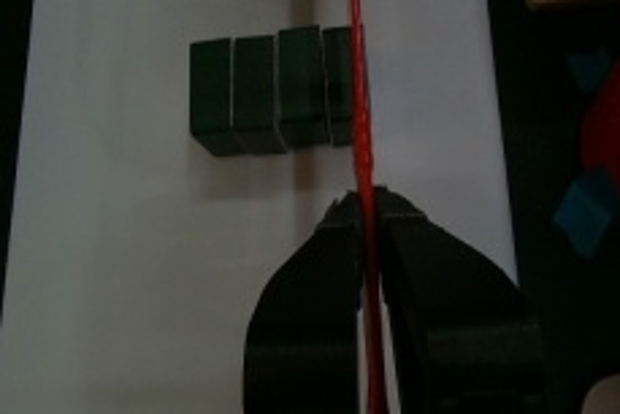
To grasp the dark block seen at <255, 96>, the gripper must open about 2 cm.
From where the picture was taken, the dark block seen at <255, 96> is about 20 cm away.
